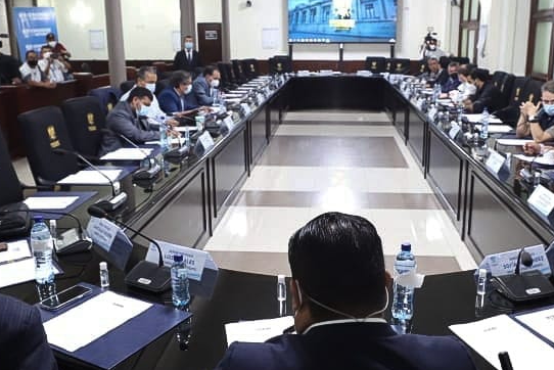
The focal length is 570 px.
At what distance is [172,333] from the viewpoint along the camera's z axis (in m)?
1.47

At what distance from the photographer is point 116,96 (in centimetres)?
501

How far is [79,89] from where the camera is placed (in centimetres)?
783

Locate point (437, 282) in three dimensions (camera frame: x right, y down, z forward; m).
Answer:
(0.49, 0.30, 1.73)

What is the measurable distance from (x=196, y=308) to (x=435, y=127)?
3727 mm

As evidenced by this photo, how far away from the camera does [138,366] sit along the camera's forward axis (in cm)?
133

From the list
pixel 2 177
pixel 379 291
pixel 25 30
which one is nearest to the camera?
pixel 379 291

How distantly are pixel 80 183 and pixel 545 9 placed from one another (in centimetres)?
634

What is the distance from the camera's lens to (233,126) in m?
4.83

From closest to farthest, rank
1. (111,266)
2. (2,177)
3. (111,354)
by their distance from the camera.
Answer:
1. (111,354)
2. (111,266)
3. (2,177)

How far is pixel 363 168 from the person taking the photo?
590 centimetres

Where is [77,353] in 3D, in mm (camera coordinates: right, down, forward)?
(-465, 392, 1377)

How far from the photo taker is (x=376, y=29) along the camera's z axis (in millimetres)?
12614

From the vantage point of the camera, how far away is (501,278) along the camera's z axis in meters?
1.69

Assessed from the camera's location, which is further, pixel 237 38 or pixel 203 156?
pixel 237 38

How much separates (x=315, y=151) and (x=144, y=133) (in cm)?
302

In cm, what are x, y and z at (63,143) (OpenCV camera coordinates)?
(-128, -25, 351)

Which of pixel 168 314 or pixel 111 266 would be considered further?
pixel 111 266

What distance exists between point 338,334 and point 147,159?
99.9 inches

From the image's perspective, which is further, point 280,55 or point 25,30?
point 280,55

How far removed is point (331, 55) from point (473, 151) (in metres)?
9.67

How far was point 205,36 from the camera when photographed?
42.2 feet

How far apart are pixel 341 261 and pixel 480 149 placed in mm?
3088
